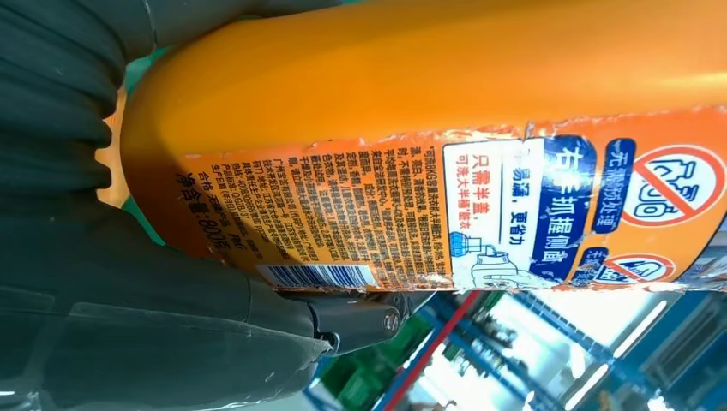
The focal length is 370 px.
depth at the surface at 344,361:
2.81 m
